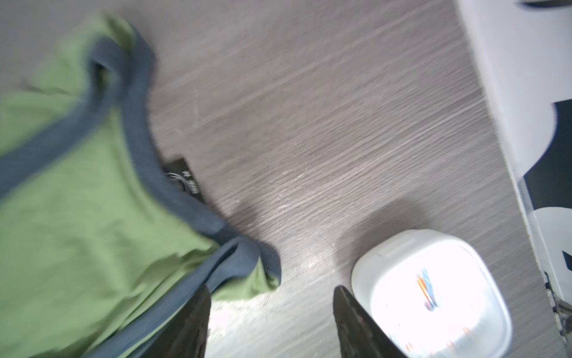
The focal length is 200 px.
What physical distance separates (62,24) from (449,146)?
0.329 m

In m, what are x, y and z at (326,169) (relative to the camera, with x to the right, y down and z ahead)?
(0.045, -0.009, 0.173)

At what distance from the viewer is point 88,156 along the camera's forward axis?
0.155 metres

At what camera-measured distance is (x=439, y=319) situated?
15.0 cm

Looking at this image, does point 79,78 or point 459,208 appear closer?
point 79,78

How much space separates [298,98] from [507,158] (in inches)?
8.08

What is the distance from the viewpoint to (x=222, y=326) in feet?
0.572

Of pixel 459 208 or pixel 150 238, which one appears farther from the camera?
pixel 459 208

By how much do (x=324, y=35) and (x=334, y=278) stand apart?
196mm

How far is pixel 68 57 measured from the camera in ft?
0.493

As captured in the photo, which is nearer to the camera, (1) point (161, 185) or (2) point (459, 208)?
(1) point (161, 185)

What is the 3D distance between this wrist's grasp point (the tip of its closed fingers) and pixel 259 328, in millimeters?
111

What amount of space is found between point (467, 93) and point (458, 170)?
66 millimetres

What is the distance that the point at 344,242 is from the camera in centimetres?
17.8

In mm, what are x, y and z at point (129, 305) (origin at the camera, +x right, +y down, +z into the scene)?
(-120, 96, 165)

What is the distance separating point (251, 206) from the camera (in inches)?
6.68

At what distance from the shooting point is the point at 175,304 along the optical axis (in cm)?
16.5

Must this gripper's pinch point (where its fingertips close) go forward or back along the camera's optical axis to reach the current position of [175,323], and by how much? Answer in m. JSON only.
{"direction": "back", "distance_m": 0.024}

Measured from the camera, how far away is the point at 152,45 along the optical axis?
0.509ft

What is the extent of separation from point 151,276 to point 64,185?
94 millimetres

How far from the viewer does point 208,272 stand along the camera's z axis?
0.165m

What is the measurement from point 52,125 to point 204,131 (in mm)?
112

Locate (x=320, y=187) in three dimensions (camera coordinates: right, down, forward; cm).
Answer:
(3.9, 0.6, 17.4)

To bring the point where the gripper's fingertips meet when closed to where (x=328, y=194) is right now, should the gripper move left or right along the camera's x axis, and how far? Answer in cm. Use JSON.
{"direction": "right", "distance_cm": 4.7}

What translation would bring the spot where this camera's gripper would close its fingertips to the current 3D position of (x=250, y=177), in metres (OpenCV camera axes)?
(-0.020, -0.052, 0.074)
